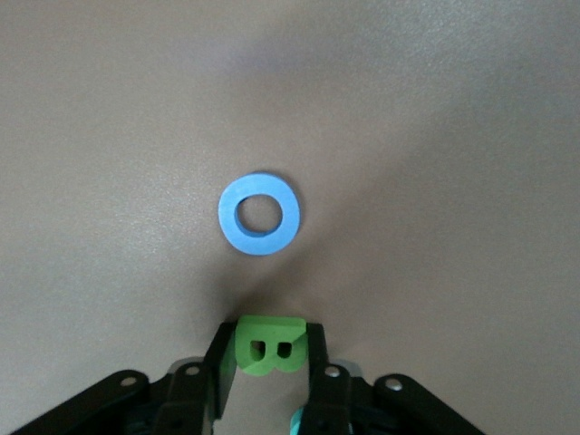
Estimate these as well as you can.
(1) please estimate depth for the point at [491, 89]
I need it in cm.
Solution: Its depth is about 13.3 cm.
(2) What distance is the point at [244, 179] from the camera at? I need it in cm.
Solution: Depth: 13.7 cm.
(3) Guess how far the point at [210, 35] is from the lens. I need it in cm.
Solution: Roughly 13.1 cm.
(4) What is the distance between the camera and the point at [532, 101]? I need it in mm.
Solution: That's 133 mm.
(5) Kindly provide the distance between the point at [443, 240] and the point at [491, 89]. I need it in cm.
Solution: About 6.1 cm.
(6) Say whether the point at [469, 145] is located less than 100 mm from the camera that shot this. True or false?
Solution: false
